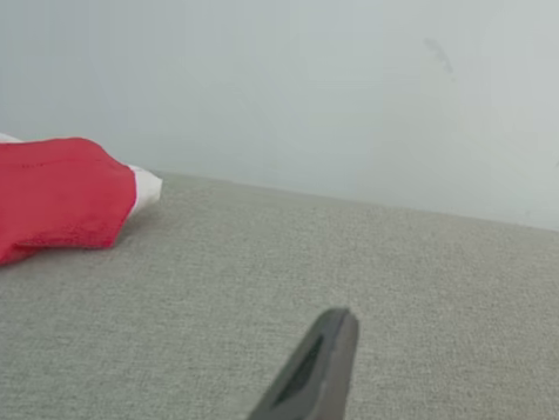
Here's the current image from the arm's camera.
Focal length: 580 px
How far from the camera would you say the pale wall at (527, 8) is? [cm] 53.4
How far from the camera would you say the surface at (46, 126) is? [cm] 65.7
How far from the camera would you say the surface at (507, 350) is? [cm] 27.4
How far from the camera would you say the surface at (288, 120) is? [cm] 61.9
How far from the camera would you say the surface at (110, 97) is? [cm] 63.2
